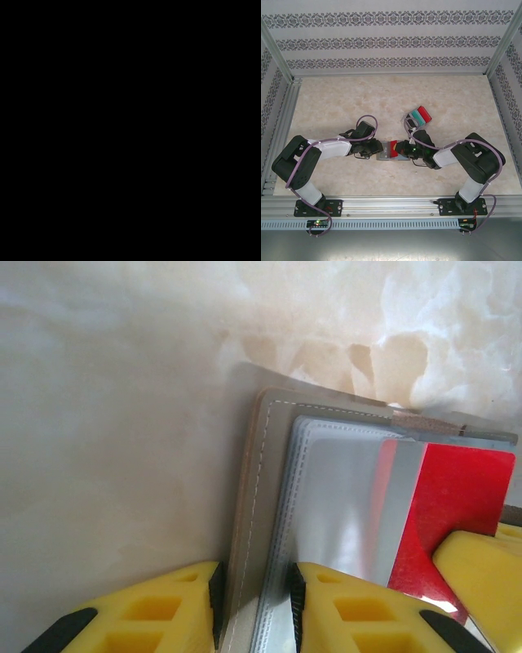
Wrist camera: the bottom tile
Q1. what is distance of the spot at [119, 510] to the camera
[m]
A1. The spot at [119, 510] sits about 0.074 metres away.

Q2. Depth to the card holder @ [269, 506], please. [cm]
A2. Close to 8.7 centimetres.

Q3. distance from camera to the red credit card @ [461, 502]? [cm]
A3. I'd say 11.5 centimetres.

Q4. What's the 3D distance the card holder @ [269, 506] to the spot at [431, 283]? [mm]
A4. roughly 93 millimetres

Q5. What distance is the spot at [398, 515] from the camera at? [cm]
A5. Estimated at 11.4 centimetres.

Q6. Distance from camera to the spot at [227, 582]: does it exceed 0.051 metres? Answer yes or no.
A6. Yes.

